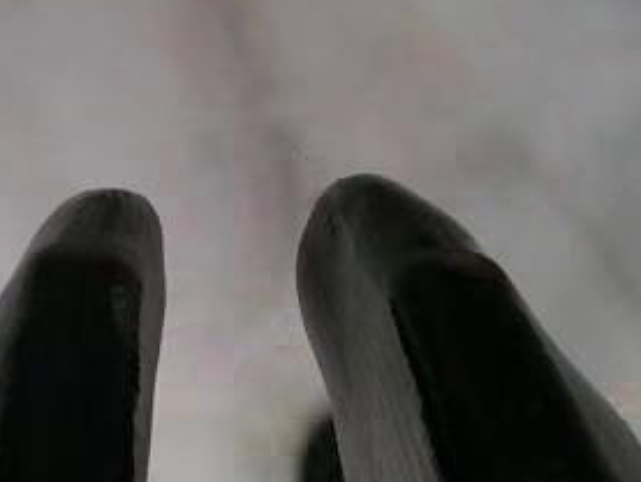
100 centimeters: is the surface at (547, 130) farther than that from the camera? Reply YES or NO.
NO
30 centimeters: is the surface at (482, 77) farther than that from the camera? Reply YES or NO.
YES
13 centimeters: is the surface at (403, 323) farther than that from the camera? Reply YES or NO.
NO
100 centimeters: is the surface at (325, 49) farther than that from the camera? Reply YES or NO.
NO
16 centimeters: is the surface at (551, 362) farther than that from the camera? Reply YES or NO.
NO
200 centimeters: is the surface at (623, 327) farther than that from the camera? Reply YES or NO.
NO
